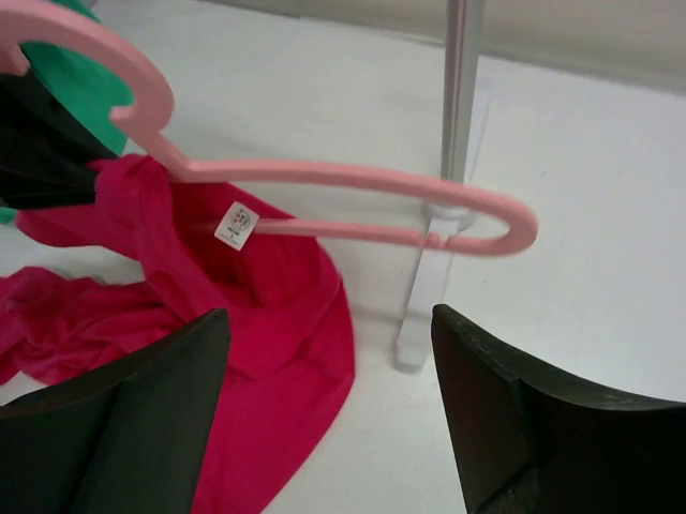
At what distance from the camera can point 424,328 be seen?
15.98 inches

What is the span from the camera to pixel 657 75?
1.735 ft

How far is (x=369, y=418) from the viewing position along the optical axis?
39.6 centimetres

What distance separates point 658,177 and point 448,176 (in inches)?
10.02

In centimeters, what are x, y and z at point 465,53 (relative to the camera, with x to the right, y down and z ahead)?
(8.2, -14.1, 28.6)

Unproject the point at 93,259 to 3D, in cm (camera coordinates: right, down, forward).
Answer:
(-30.8, -0.1, 51.4)

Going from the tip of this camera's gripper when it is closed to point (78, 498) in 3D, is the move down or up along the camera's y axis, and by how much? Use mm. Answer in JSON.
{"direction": "down", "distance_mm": 20}

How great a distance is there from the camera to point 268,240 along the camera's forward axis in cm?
36.6

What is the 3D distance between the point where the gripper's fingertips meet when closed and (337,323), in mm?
273

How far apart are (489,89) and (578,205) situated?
0.182m

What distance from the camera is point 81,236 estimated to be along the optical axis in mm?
309

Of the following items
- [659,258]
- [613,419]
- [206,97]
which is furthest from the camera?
[206,97]

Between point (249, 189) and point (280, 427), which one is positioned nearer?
point (280, 427)

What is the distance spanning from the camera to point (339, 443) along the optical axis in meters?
0.389

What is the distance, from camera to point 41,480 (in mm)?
60

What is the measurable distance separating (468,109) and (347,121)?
9.85 inches

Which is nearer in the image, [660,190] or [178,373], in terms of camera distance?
[178,373]

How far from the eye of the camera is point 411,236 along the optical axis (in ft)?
1.098

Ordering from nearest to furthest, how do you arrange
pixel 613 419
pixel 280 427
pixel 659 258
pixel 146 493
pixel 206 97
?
pixel 613 419
pixel 146 493
pixel 280 427
pixel 659 258
pixel 206 97

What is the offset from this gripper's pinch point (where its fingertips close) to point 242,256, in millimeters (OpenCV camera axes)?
(-85, -22, 225)

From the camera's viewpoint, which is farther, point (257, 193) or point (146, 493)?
point (257, 193)

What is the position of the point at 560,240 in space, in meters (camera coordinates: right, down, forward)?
(0.228, -0.021, 0.447)

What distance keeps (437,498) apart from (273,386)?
0.175 m

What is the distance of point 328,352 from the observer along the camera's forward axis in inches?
16.20

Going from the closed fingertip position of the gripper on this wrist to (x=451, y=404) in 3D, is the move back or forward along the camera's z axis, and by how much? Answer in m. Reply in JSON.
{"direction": "back", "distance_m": 0.026}

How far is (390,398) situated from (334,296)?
111 millimetres
